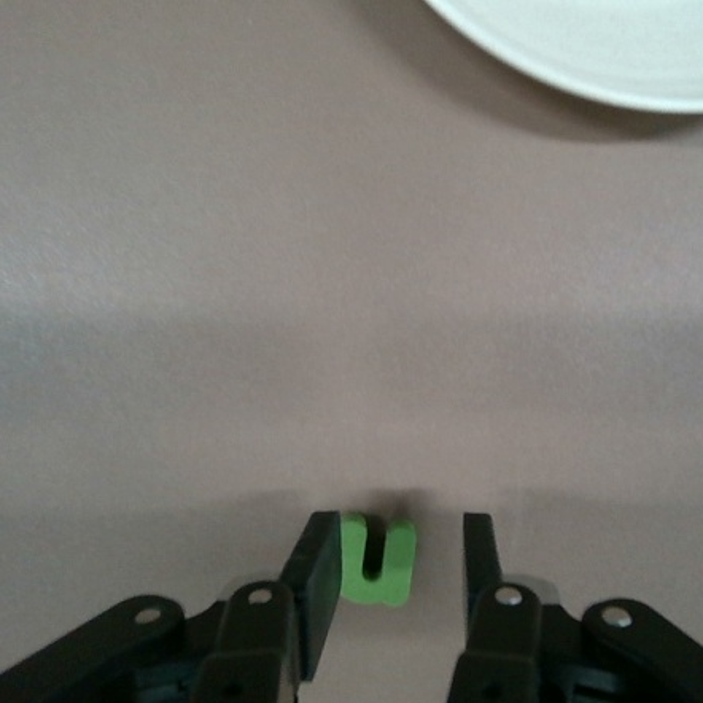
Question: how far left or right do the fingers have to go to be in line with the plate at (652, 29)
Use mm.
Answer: Right 76 millimeters

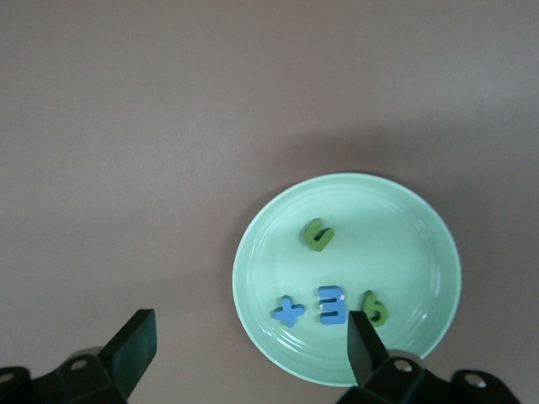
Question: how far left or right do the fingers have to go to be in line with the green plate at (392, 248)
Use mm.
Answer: Right 122 millimeters

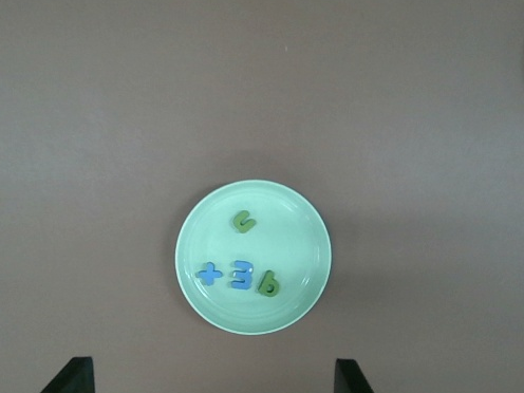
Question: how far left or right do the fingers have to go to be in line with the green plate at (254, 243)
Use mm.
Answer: Right 28 millimeters

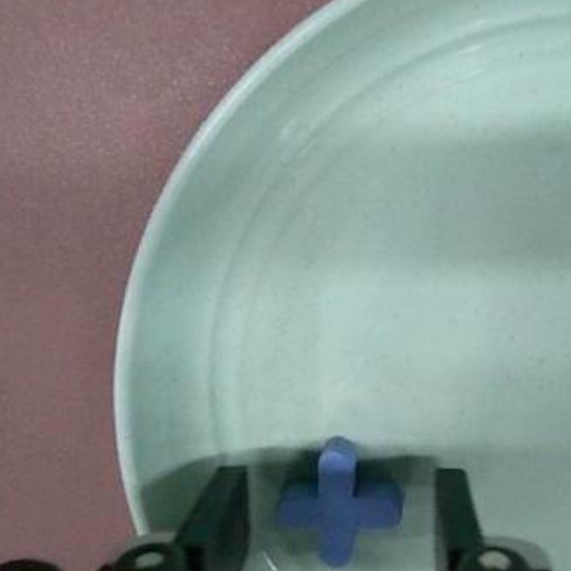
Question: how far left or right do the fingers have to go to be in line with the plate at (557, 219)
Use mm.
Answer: Right 50 millimeters

